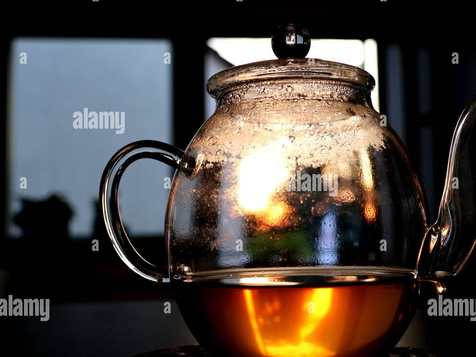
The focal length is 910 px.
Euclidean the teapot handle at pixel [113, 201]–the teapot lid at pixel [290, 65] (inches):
4
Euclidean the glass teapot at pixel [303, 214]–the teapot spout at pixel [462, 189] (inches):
3
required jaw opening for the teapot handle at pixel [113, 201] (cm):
4
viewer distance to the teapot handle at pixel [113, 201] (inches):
18
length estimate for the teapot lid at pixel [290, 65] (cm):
8
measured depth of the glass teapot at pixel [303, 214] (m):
0.44
